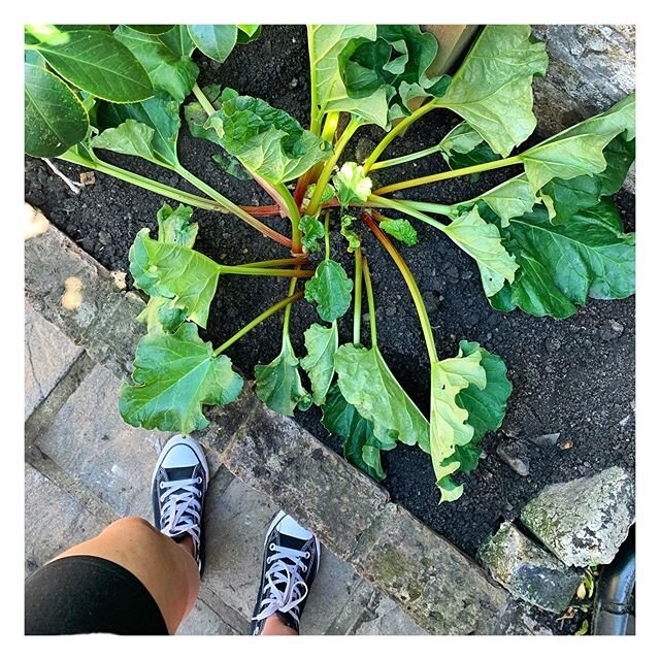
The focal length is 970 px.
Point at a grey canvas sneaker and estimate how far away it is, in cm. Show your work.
Location: (180, 493)
Edge pixels: (176, 435), (200, 573)
Size in pixels = √((200 − 176)² + (573 − 435)²) = 140 px
Real size ≈ 27.6 cm
Distance from the camera = focal length × real size ÷ size in pixels = 970 × 27.6 ÷ 140 = 191.2 cm
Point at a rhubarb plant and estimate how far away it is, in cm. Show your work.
Location: (342, 198)
Edge pixels: (25, 136), (631, 289)
Size in pixels = √((631 − 25)² + (289 − 136)²) = 625 px
Real size ≈ 102.5 cm
Distance from the camera = focal length × real size ÷ size in pixels = 970 × 102.5 ÷ 625 = 159.1 cm
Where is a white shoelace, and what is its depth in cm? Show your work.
Location: (284, 583)
Edge pixels: (273, 614), (291, 549)
Size in pixels = √((291 − 273)² + (614 − 549)²) = 67 px
Real size ≈ 13.0 cm
Distance from the camera = focal length × real size ÷ size in pixels = 970 × 13.0 ÷ 67 = 188.2 cm
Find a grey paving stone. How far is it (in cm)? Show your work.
Location: (305, 479)
Edge pixels: (241, 429), (367, 526)
Size in pixels = √((367 − 241)² + (526 − 429)²) = 159 px
Real size ≈ 27.6 cm
Distance from the camera = focal length × real size ÷ size in pixels = 970 × 27.6 ÷ 159 = 168.4 cm
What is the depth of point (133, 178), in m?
1.686
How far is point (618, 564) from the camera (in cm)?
164.3
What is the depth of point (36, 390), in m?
1.932
